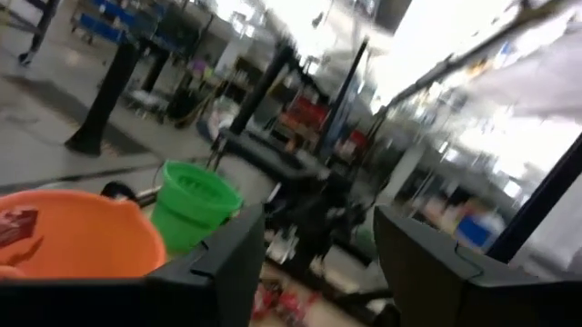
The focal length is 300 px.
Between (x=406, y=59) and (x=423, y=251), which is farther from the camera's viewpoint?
(x=406, y=59)

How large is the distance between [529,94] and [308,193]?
4.058 metres

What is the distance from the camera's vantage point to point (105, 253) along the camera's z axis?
369 mm

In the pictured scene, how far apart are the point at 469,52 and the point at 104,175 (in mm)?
3146

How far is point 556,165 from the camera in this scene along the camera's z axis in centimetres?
63.0

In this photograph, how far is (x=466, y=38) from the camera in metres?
2.578

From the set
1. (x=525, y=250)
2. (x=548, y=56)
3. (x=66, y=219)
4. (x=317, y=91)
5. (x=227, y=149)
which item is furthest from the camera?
(x=548, y=56)

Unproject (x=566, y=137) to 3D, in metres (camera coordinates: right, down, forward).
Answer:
(3.219, -0.341, 3.434)

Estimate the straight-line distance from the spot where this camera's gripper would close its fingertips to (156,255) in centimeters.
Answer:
29.3

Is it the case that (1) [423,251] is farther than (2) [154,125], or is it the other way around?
(2) [154,125]

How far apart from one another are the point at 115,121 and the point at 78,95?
53.8cm

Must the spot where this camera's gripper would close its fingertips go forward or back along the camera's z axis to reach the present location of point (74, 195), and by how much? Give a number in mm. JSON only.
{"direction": "forward", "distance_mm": 236}

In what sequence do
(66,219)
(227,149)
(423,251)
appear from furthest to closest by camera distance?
(227,149) → (66,219) → (423,251)

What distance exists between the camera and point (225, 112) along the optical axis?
3.215 metres

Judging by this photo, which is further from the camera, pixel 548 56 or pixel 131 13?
pixel 131 13

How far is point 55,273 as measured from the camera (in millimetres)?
353

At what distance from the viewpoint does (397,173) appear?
4897 millimetres

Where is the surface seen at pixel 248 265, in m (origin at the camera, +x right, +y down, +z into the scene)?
(-0.011, 0.025, 0.073)

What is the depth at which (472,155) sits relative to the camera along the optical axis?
451.0 centimetres

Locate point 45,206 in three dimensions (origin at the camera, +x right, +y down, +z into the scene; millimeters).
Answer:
(-278, 45, 327)

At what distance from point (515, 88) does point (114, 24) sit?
594.9 cm

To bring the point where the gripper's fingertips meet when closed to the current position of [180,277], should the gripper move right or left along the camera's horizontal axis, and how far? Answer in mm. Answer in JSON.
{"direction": "left", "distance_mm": 32}

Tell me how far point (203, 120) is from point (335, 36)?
2.580m

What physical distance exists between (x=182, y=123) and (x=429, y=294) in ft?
15.572

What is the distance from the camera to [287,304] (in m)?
0.576

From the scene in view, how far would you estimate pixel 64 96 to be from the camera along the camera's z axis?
3.129m

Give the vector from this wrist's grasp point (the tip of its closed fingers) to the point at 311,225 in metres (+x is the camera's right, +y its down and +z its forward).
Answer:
(0.021, 0.086, 0.412)
